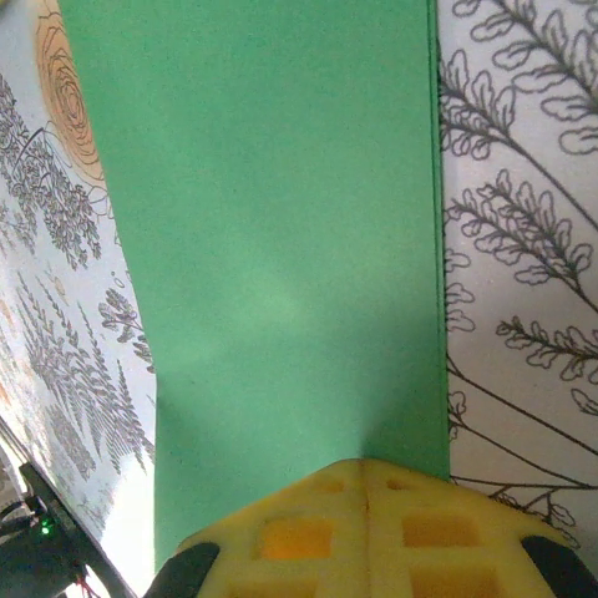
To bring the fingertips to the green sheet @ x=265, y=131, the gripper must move 1.7 cm left, 6.3 cm up and 1.0 cm forward.
